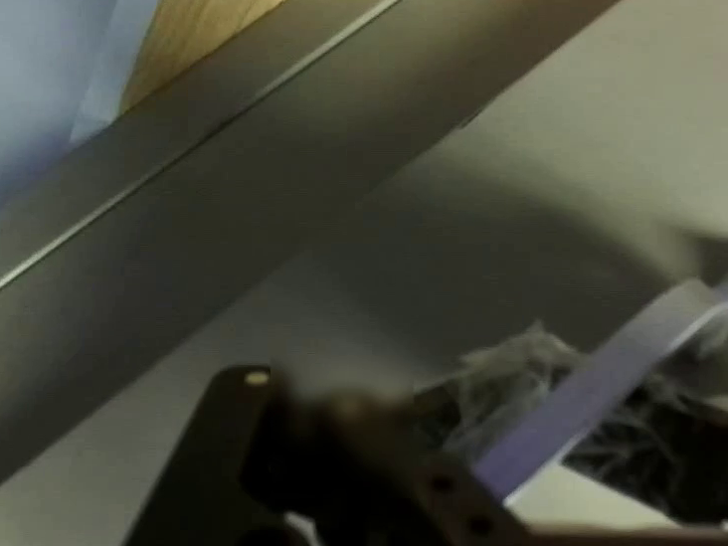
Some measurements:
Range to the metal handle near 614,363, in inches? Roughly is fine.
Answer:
Looks like 5 in.
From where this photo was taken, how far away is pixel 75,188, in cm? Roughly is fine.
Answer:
Pixel 75,188 sits about 27 cm away.
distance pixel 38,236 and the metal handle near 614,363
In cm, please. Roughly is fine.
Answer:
It comes to 21 cm.
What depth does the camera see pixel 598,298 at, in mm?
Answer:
About 183 mm.
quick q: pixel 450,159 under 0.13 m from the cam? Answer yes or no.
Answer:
No.
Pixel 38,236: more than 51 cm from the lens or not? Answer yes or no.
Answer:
No.
